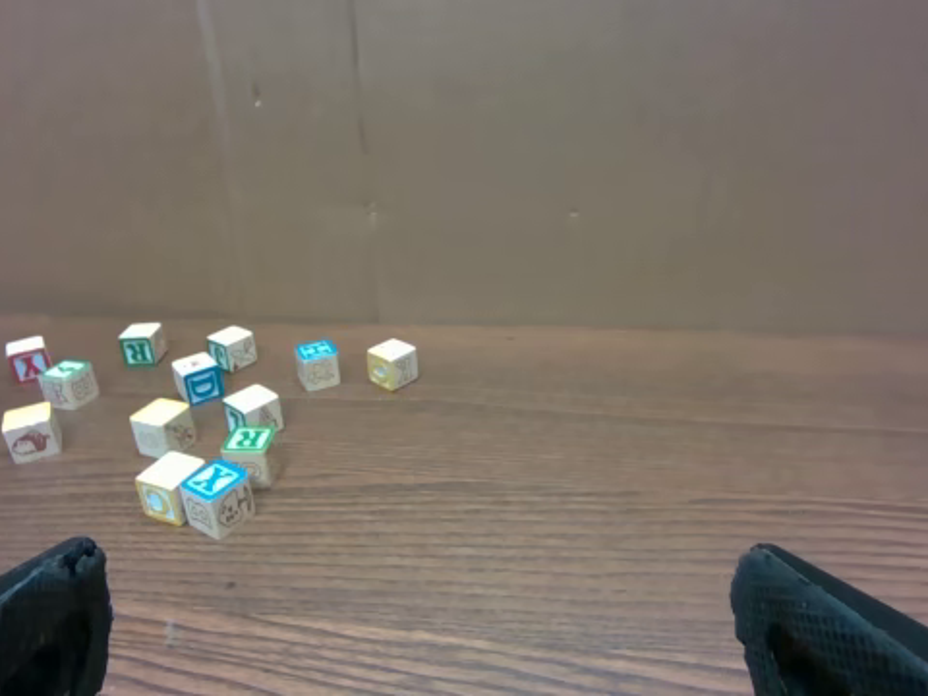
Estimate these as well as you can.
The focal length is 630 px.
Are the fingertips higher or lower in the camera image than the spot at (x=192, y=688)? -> The fingertips are higher in the camera image.
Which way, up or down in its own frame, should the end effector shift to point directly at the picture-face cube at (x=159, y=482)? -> In gripper coordinates, pointing straight at the picture-face cube at (x=159, y=482) requires the gripper to move down.
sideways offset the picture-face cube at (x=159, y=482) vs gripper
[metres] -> That's 0.167 m to the left.
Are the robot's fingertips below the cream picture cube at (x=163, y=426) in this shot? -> Yes.
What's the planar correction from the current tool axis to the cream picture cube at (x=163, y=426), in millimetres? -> It's 190 mm to the left and 160 mm down in the gripper's frame.
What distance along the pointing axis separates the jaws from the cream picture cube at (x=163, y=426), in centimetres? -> Close to 29.8 cm.
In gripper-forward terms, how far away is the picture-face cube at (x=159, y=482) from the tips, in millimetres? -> Approx. 234 mm.
